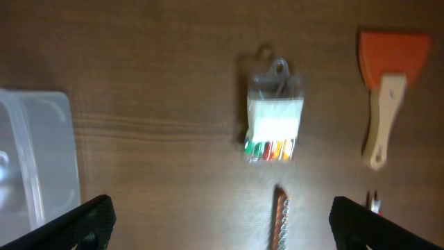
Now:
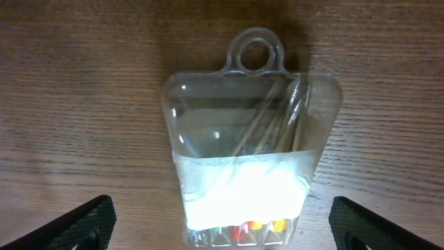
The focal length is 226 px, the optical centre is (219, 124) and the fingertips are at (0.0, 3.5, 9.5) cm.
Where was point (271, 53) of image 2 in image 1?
[285, 66]
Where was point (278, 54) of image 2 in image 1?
[286, 68]
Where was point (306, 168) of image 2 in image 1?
[298, 108]
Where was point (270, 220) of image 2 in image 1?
[284, 139]
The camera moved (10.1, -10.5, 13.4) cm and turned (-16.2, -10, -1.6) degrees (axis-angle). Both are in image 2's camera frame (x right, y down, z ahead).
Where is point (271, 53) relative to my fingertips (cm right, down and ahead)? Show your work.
In image 1: (285, 66)
Lens distortion: small
With the camera's turn undone = (285, 66) rotated by (16.2, 10, 1.6) degrees = (346, -15)
Shift in x = 346 - 271 = 75 px
Pixels from centre = 346 - 219 = 127 px
Depth = (focal length * move right - pixels from centre * move ahead) / shift = (226 * 10.1 - 127 * 13.4) / 75 = (2282.6 - 1701.8) / 75 = 580.8 / 75 = 7.7 cm
Right of the camera = (x - centre x) * depth / focal length = (271 - 219) * 7.7 / 226 = 1.8 cm
Down from the camera = (y - centre y) * depth / focal length = (53 - 124) * 7.7 / 226 = -2.4 cm
Offset = (right, down, depth) - fingertips = (1.8, -2.4, 7.7) - (0.0, 3.5, 9.5) = (1.8, -5.9, -1.8) cm
Would closing now pinch that exact spot? no
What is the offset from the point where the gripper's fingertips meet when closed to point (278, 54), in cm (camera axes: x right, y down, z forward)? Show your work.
In image 1: (286, 68)
Lens distortion: small
With the camera's turn undone = (286, 68) rotated by (16.2, 10, 1.6) degrees = (347, -12)
Shift in x = 347 - 278 = 69 px
Pixels from centre = 347 - 219 = 128 px
Depth = (focal length * move right - pixels from centre * move ahead) / shift = (226 * 10.1 - 128 * 13.4) / 69 = (2282.6 - 1715.2) / 69 = 567.4 / 69 = 8.2 cm
Right of the camera = (x - centre x) * depth / focal length = (278 - 219) * 8.2 / 226 = 2.1 cm
Down from the camera = (y - centre y) * depth / focal length = (54 - 124) * 8.2 / 226 = -2.5 cm
Offset = (right, down, depth) - fingertips = (2.1, -2.5, 8.2) - (0.0, 3.5, 9.5) = (2.1, -6.0, -1.3) cm
Would closing now pinch that exact spot? no
